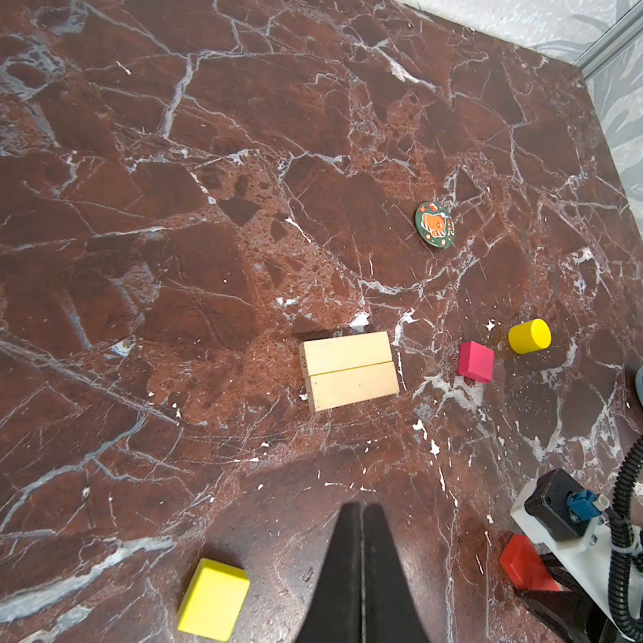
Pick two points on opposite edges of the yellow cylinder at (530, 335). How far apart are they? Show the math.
True size ≈ 4.3 cm
Edge pixels: (509, 341), (550, 331)
Apparent size = √((550 - 509)² + (341 - 331)²) = 42 px
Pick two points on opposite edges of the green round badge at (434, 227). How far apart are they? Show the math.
True size ≈ 4.7 cm
Edge pixels: (434, 202), (434, 246)
Apparent size = 246 - 202 = 44 px
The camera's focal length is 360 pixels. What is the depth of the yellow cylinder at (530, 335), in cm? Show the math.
Distance from the camera = focal length · true size / apparent size = 360 · 4.3 / 42 = 36.9 cm
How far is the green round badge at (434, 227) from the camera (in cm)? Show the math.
Distance from the camera = focal length · true size / apparent size = 360 · 4.7 / 44 = 38.5 cm
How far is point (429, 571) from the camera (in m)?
0.291
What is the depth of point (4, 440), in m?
0.197
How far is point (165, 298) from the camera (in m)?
0.250
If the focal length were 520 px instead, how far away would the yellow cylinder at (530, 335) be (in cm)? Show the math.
Distance from the camera = focal length · true size / apparent size = 520 · 4.3 / 42 = 53.2 cm
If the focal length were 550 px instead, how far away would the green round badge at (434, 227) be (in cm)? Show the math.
Distance from the camera = focal length · true size / apparent size = 550 · 4.7 / 44 = 58.8 cm
